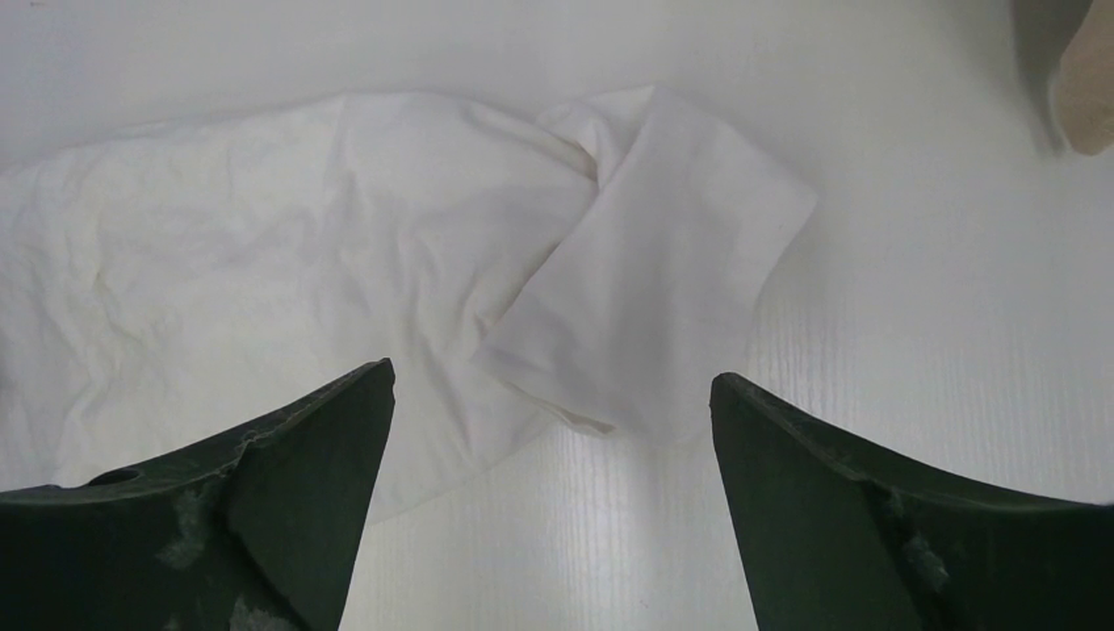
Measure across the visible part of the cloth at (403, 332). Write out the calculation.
Physical size ≈ 22.2 cm
Edges: (399, 95), (406, 508)
Apparent size = sqrt((406 - 399)^2 + (508 - 95)^2) = 413 px
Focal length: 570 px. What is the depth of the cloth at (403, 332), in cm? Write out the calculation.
Depth = focal length * physical size / apparent size = 570 * 22.2 / 413 = 30.6 cm
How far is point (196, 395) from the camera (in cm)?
31.8
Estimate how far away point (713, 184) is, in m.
0.28
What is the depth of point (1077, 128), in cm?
24.1
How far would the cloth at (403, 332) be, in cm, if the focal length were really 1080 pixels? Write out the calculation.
Depth = focal length * physical size / apparent size = 1080 * 22.2 / 413 = 58.1 cm
